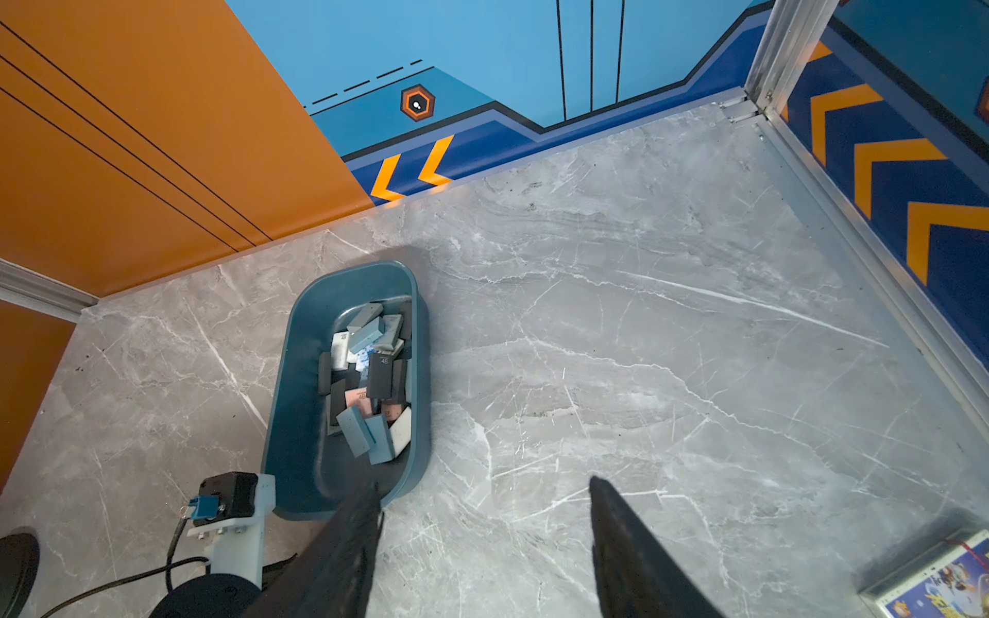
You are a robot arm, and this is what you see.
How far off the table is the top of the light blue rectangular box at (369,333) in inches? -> about 1.7 inches
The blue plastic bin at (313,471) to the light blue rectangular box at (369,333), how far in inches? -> about 6.0 inches
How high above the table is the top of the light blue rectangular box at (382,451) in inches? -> about 1.6 inches
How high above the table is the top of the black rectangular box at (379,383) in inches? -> about 1.9 inches
